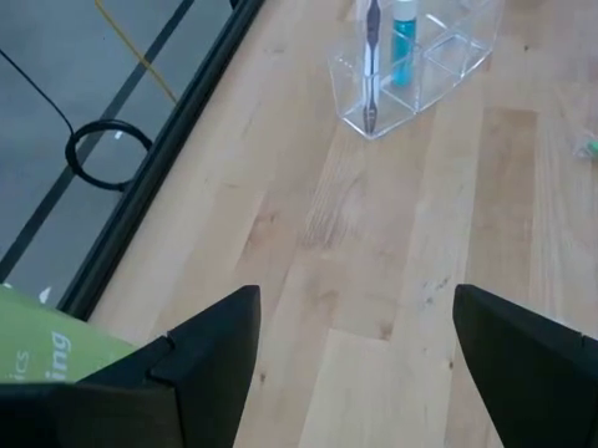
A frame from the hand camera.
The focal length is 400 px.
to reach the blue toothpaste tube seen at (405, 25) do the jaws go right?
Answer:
Yes
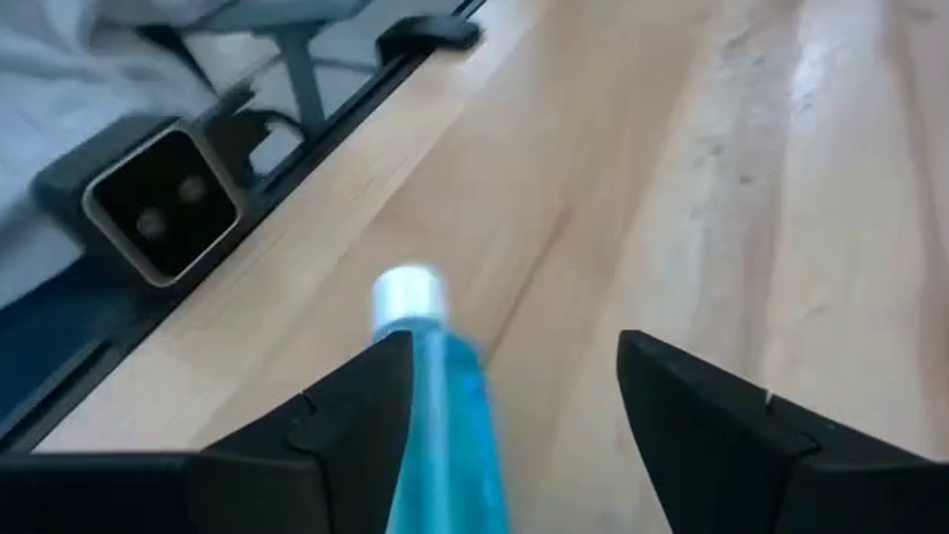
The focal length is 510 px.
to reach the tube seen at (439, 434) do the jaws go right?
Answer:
No
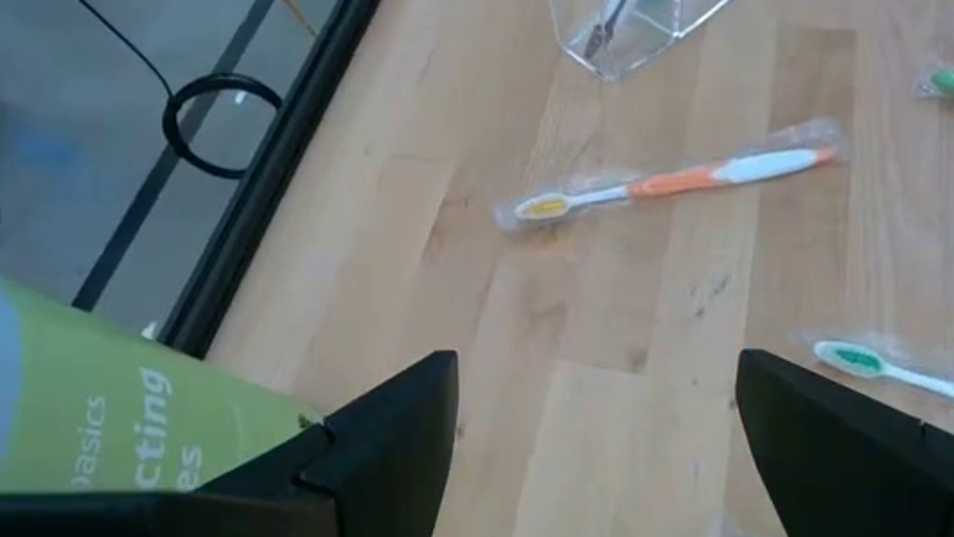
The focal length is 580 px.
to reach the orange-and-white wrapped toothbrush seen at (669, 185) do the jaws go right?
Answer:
Yes
